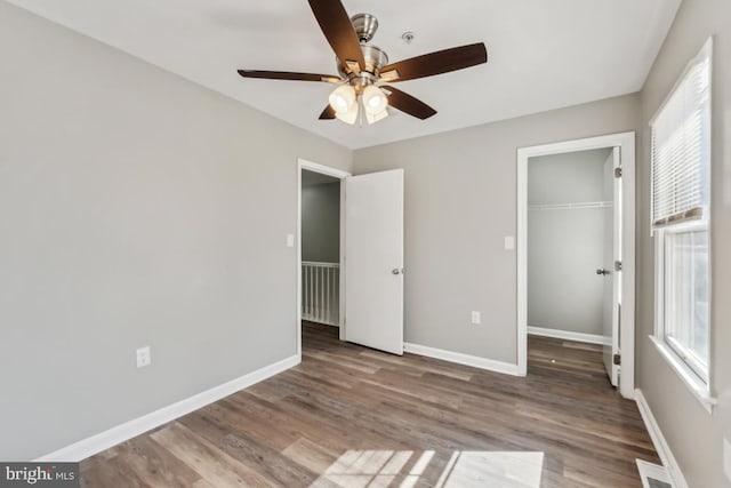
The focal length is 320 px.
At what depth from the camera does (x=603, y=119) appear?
263cm

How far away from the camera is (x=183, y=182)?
2.30 m

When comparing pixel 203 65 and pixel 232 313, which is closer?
pixel 203 65

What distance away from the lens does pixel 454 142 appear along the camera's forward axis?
3316mm

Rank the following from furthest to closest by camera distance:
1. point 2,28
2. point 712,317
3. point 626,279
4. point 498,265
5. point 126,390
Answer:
point 498,265 → point 626,279 → point 126,390 → point 2,28 → point 712,317

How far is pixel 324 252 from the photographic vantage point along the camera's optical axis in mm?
5688

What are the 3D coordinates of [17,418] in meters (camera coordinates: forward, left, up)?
(1.62, 1.76, -0.89)

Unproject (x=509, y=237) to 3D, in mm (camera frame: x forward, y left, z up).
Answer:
(3002, -1354, 64)

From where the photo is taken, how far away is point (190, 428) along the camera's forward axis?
2.12 meters

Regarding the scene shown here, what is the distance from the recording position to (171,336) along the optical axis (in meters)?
2.25

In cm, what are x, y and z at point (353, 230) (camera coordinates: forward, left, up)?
(385, 14, 16)

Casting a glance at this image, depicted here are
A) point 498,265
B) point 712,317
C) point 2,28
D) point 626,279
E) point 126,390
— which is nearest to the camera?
point 712,317

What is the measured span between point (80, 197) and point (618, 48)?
3.31 m

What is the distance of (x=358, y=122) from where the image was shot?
3129 mm

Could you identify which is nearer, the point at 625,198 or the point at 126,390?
the point at 126,390

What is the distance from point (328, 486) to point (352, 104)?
6.47ft

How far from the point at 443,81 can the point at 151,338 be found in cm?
271

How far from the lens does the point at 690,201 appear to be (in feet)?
4.87

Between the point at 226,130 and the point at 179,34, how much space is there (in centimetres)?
79

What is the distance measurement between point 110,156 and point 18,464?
5.55ft

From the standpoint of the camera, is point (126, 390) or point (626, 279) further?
point (626, 279)

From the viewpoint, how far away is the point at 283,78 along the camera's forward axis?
1.69m

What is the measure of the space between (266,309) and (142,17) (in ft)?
7.26
